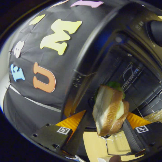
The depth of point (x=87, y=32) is 427 millimetres.
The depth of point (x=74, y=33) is 446 millimetres.
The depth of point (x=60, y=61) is 560 millimetres.
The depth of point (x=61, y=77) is 614 millimetres.
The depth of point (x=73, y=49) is 503 millimetres.
